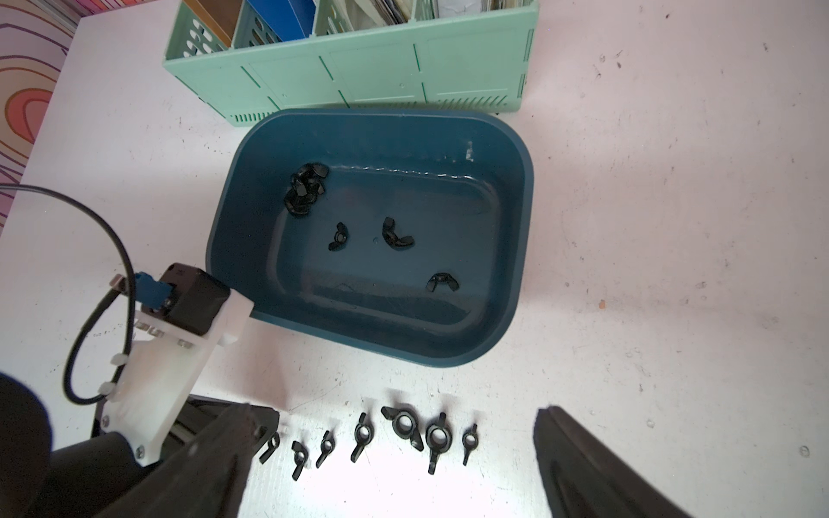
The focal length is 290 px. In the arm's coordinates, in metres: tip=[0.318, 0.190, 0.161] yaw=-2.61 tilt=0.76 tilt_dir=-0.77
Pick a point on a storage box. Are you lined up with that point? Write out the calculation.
Storage box: at (381, 292)
Spot straight below the gripper: (447, 375)
Gap right in the image ~ -0.057 m
Gap up in the image ~ 0.065 m
Image right, in the arm's axes = (cos(yaw), sin(yaw)) = (cos(-2.61), sin(-2.61)) = (-0.862, -0.507)
Image up, in the arm's axes = (-sin(yaw), cos(yaw)) = (0.507, -0.862)
Move = gap right * image right + gap up * image up = -0.057 * (-0.862, -0.507) + 0.065 * (0.507, -0.862) = (0.082, -0.027) m
Goal = tip + move = (0.318, 0.190) + (0.082, -0.027) = (0.400, 0.163) m
Distance to move = sqrt(0.082**2 + (-0.027)**2) = 0.086 m
Lined up (within 0.02 m)? 0.086 >= 0.02, so no
